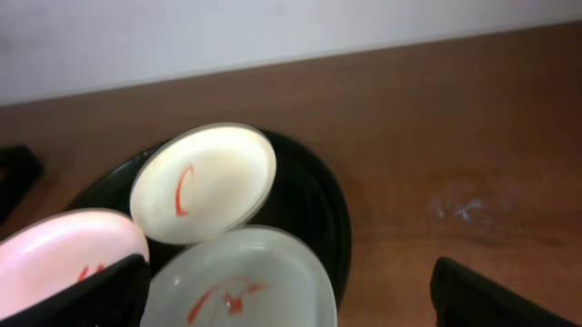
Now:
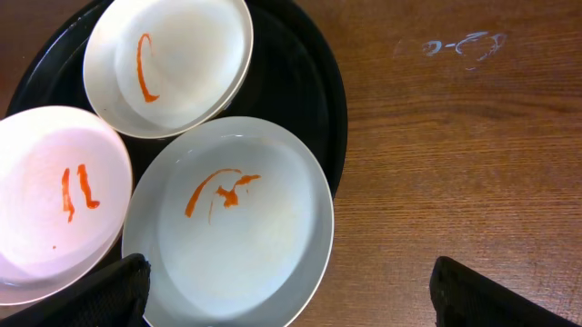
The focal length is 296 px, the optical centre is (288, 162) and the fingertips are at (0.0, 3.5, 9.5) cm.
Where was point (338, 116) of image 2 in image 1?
[343, 234]
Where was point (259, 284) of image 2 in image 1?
out of view
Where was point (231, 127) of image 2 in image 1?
[248, 238]
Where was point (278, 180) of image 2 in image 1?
[285, 290]
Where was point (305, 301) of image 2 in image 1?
out of view
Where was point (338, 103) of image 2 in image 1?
[344, 223]
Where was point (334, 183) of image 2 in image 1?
[339, 293]
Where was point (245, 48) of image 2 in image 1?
[268, 179]
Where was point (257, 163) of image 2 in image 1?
[267, 273]
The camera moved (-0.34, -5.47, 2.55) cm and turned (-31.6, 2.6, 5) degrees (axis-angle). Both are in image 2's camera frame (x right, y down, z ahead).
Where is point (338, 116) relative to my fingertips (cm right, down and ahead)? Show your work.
Match in image 1: (343, 234)
Lens distortion: small
Corrected for the turn = (343, 234) rotated by (31.6, -2.6, -5) degrees = (329, 62)
Shift in y = 62 - 116 = -54 px
Pixels from centre = 62 - 162 = -100 px
Depth = (focal length * move down - pixels from centre * move ahead) / shift = (296 * (-5.47) - (-100) * 2.55) / (-54) = (-1619.12 - (-255)) / (-54) = -1364.12 / (-54) = 25.3 cm
Right of the camera = (x - centre x) * depth / focal length = (338 - 288) * 25.3 / 296 = 4.3 cm
Down from the camera = (y - centre y) * depth / focal length = (116 - 162) * 25.3 / 296 = -3.9 cm
From the fingertips = (right, down, depth) - fingertips = (4.3, -3.9, 25.3) - (0.0, 3.5, 9.5) = (4.3, -7.4, 15.8) cm
Would the fingertips close on that exact spot? no
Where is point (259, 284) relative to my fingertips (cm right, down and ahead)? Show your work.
Match in image 1: out of view, so can't triangulate
Depth ~ 23.7 cm
Right of the camera = (x - centre x) * depth / focal length = (259 - 288) * 23.7 / 296 = -2.3 cm
Down from the camera = (y - centre y) * depth / focal length = (284 - 162) * 23.7 / 296 = 9.8 cm
From the fingertips = (right, down, depth) - fingertips = (-2.3, 9.8, 23.7) - (0.0, 3.5, 9.5) = (-2.3, 6.3, 14.2) cm
Would the fingertips close on that exact spot? no
